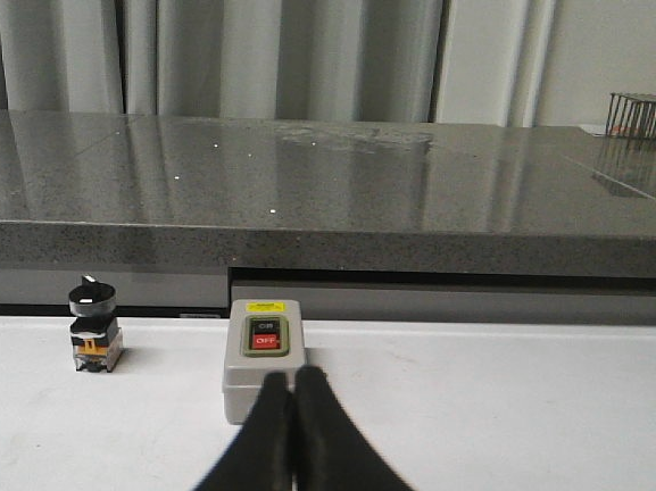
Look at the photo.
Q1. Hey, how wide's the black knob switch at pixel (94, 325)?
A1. 1.4 inches

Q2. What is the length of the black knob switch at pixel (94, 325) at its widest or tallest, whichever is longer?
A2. 3.0 inches

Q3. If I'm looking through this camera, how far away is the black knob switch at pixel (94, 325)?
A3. 17.2 inches

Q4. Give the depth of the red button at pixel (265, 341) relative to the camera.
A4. 16.0 inches

